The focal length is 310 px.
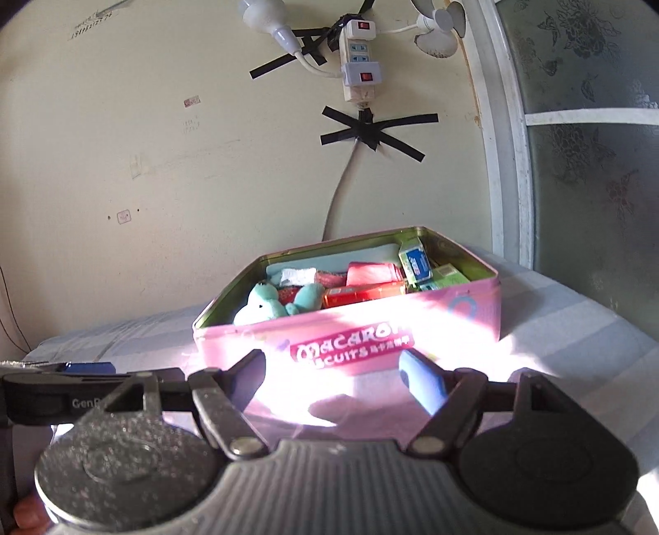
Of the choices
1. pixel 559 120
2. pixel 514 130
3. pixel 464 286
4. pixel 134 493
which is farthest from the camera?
pixel 514 130

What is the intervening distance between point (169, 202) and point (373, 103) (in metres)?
0.42

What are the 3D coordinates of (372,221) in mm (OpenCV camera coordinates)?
(64, -115, 559)

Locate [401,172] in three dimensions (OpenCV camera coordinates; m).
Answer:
(0.119, -0.205, 0.535)

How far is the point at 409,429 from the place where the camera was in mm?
201

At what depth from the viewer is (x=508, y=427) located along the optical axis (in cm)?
5.7

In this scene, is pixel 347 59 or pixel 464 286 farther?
pixel 347 59

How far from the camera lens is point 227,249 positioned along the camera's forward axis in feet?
1.77

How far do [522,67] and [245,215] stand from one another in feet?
1.96

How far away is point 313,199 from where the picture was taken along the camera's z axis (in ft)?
1.74

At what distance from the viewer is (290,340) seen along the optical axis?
0.26 meters

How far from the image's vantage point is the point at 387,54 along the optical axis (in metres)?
0.45

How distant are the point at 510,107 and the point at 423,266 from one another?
41.7 cm

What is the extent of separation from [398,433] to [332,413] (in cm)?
5.8

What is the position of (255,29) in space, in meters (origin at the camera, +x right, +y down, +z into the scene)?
(-0.139, -0.428, 0.372)

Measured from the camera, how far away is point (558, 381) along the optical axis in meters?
0.20

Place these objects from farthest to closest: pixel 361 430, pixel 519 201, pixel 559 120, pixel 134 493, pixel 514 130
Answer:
1. pixel 519 201
2. pixel 514 130
3. pixel 559 120
4. pixel 361 430
5. pixel 134 493

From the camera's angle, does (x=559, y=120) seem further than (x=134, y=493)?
Yes

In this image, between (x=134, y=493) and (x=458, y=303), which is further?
(x=458, y=303)

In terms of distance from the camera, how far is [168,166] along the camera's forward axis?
0.47 meters

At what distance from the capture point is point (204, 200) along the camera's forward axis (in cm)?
50.3

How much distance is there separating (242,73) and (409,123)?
32.0cm

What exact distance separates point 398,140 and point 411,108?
7.2 cm
